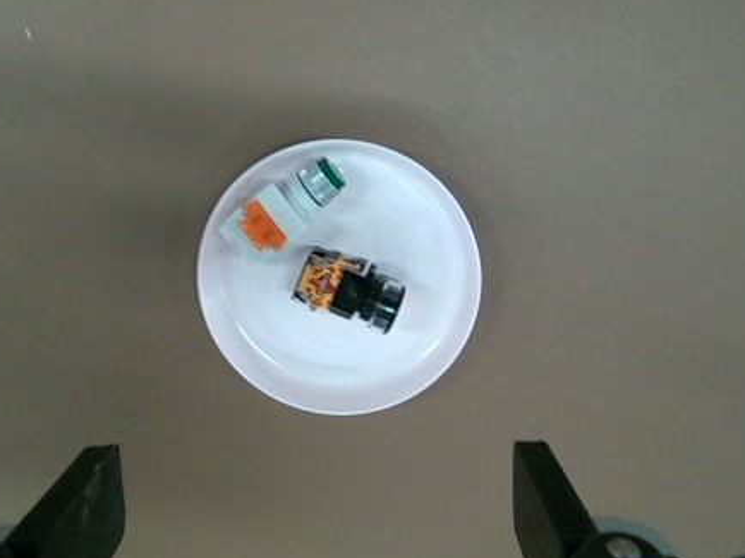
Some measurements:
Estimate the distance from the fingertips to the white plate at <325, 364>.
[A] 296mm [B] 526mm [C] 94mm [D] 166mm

[A]

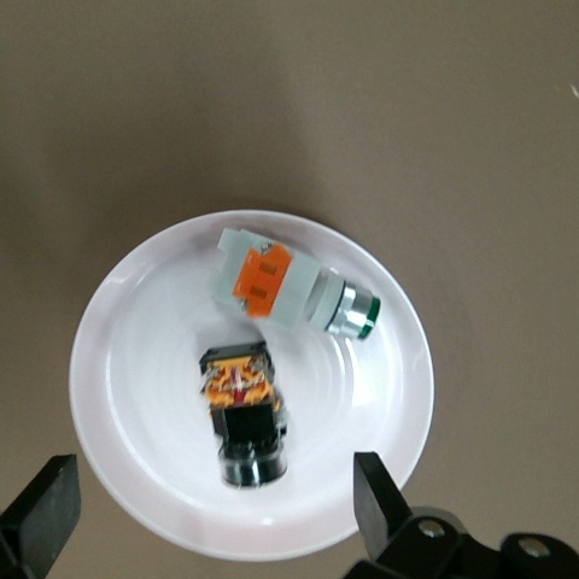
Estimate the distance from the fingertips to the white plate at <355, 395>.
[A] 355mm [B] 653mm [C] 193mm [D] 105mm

[D]

